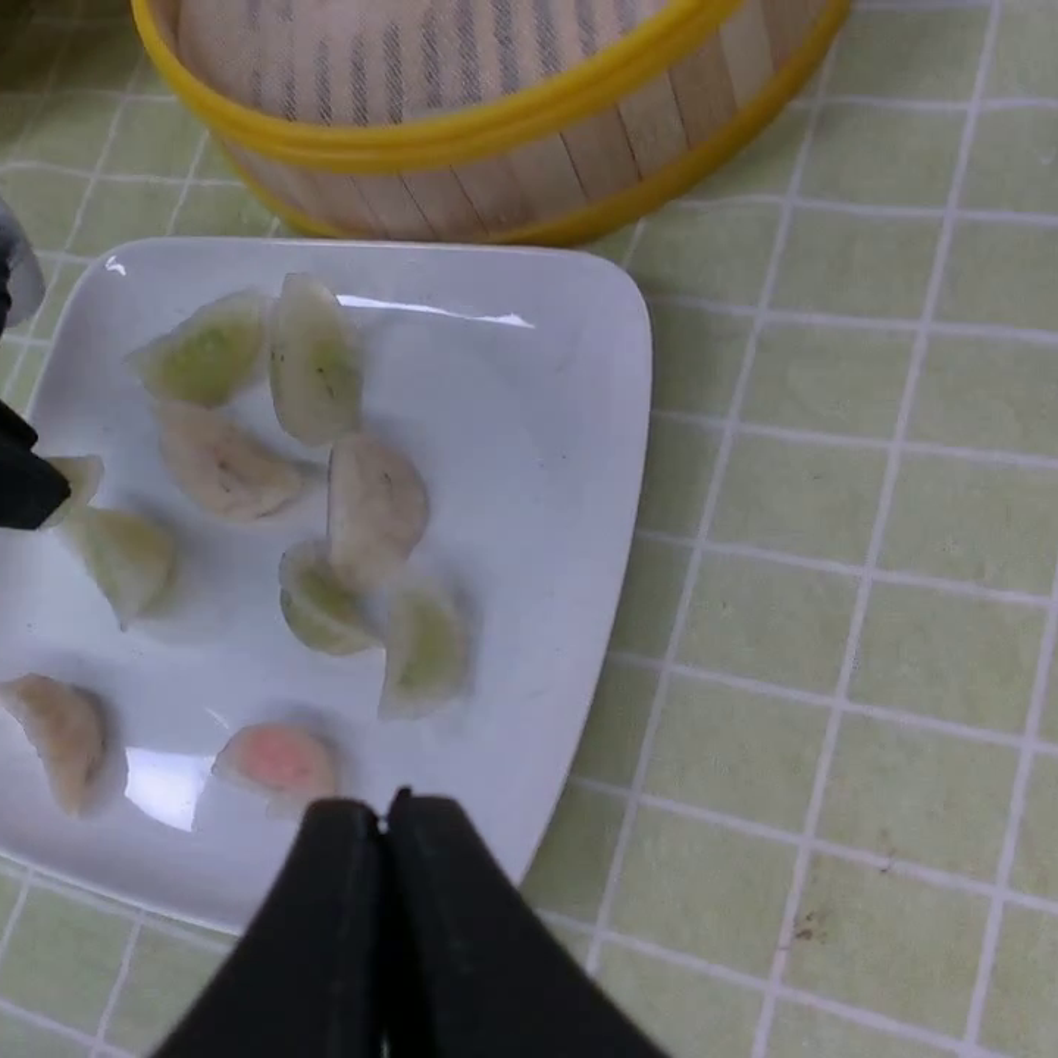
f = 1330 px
How far does the pale green dumpling at 194,365 extend at its longest (millimetres)? Just the number. Answer: 50
